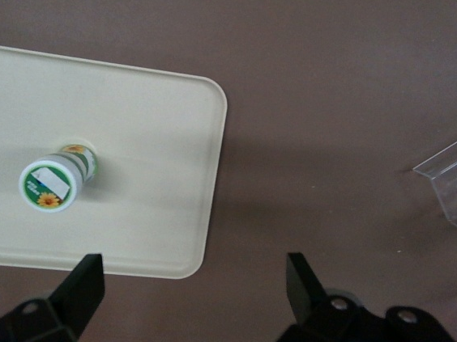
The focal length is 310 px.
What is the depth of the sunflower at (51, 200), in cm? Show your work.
Real span ≈ 2.0 cm
Opposite edges: (38, 199), (59, 201)
Span in pixels = √((59 - 38)² + (201 - 199)²) = 21 px
Distance = focal length × real span / span in pixels = 310 × 2.0 / 21 = 29.5 cm
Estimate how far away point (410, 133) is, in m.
0.418
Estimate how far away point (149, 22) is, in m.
0.357
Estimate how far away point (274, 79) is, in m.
0.385
